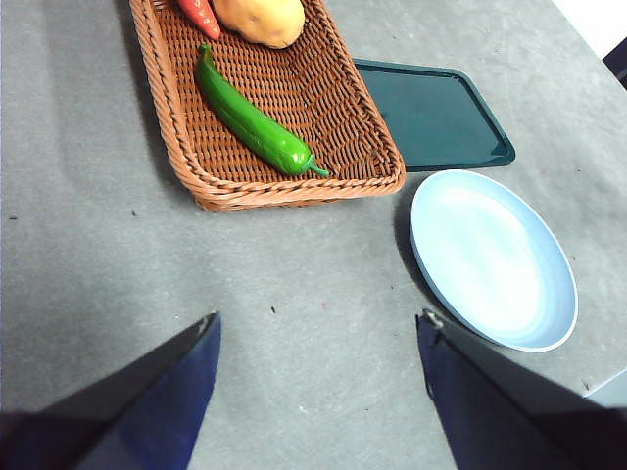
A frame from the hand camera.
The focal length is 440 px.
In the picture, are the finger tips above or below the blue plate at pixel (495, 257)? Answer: Below.
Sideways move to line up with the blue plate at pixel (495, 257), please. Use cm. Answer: Right 18 cm.
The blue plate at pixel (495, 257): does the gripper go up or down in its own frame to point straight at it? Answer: Down.
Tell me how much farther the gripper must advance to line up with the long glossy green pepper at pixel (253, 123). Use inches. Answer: Approximately 10 in.
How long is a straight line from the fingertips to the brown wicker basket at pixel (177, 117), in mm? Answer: Approximately 226 mm.
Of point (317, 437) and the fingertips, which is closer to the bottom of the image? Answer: Point (317, 437).
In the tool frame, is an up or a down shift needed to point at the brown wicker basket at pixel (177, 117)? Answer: Up.
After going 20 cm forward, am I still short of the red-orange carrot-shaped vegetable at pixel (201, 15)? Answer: Yep.
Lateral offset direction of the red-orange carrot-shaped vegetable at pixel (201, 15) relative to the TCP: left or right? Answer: Left.
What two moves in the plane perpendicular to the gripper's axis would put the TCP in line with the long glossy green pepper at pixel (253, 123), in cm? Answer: Left 6 cm and up 3 cm.
